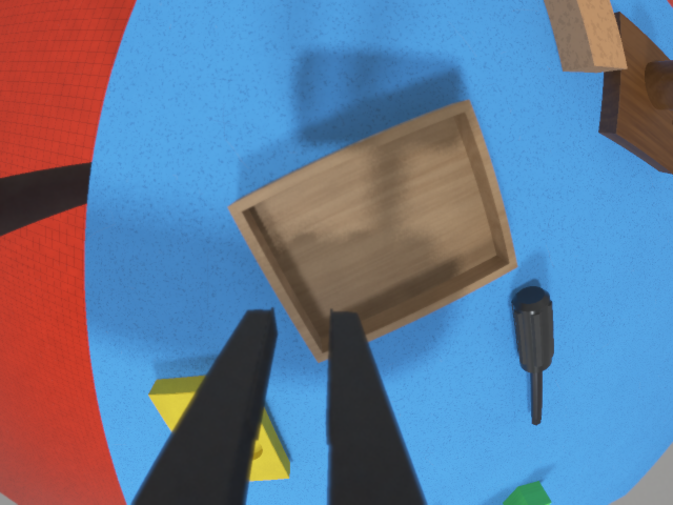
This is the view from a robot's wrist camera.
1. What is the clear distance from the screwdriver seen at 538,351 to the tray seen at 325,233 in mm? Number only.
25
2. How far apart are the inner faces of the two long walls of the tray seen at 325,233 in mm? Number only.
76
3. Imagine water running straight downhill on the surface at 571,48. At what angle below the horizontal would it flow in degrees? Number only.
90
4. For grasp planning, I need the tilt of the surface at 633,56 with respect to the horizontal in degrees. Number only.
0
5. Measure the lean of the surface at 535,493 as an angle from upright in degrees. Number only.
0
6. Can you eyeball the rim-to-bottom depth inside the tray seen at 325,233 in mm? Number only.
13
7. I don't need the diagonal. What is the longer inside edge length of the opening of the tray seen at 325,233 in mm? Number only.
102
